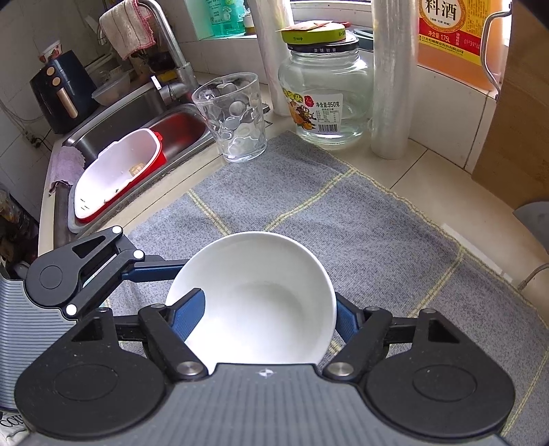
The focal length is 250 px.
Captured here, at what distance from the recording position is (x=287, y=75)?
25.8 cm

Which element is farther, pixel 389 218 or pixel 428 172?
pixel 428 172

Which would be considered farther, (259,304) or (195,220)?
(195,220)

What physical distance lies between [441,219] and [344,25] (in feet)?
1.137

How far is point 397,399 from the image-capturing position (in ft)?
0.140

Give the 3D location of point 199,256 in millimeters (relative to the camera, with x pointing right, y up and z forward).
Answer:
(-42, -13, 158)

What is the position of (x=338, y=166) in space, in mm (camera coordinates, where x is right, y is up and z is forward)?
(83, 78, 276)

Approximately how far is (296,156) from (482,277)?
24.8 centimetres

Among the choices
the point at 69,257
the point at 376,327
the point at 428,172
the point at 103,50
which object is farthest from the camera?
the point at 103,50

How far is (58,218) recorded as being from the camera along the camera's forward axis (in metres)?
0.357

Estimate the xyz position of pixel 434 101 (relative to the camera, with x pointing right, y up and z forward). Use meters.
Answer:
(0.200, 0.158, 0.222)

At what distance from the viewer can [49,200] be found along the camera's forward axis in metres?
0.426

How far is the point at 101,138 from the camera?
2.294ft

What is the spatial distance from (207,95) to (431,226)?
0.293 metres

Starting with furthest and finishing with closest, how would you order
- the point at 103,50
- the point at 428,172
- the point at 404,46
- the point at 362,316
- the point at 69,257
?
1. the point at 103,50
2. the point at 428,172
3. the point at 404,46
4. the point at 69,257
5. the point at 362,316

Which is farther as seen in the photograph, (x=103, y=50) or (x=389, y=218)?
(x=103, y=50)

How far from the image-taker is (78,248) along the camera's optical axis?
0.472 ft

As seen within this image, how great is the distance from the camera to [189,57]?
2.035 feet

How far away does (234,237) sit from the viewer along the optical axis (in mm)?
160

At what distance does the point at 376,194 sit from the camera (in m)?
0.241

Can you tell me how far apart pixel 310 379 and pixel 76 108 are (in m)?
1.033

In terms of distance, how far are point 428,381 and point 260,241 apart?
126mm

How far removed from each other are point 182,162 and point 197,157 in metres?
0.023
